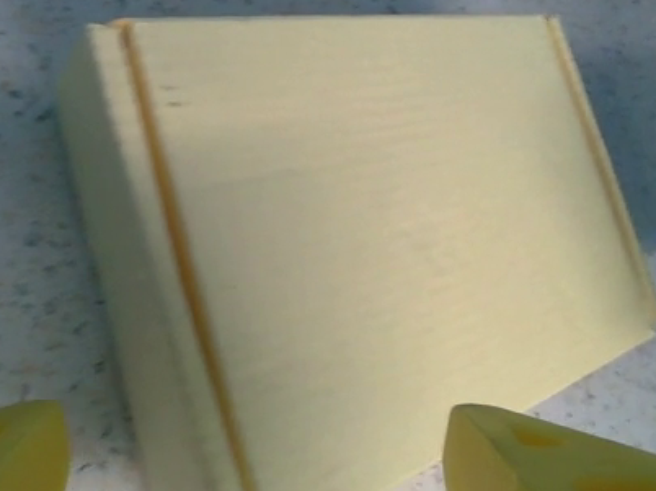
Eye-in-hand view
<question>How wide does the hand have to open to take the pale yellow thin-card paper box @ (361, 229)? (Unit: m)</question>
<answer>0.101 m</answer>
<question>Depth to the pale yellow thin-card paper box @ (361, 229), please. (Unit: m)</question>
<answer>0.139 m</answer>
